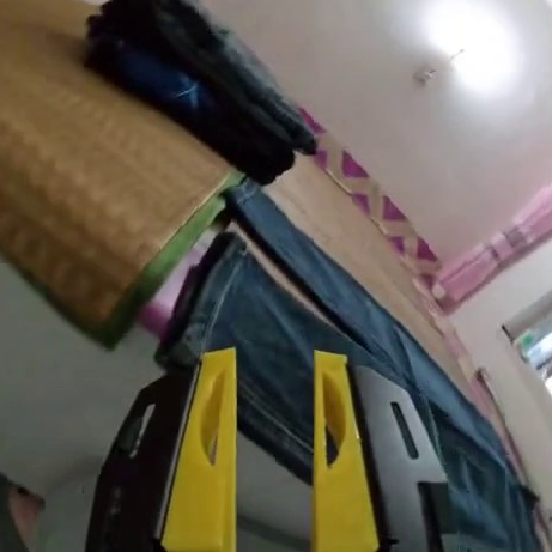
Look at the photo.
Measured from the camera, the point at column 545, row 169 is 2.53 m away.
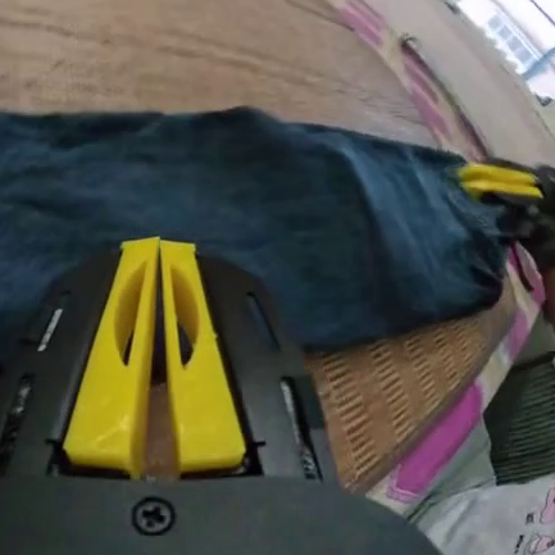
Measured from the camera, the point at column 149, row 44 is 0.43 m away.
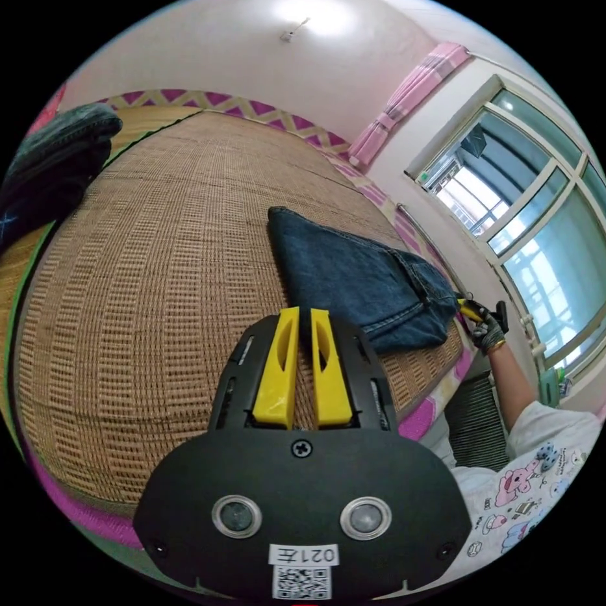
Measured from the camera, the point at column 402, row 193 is 1.60 m away.
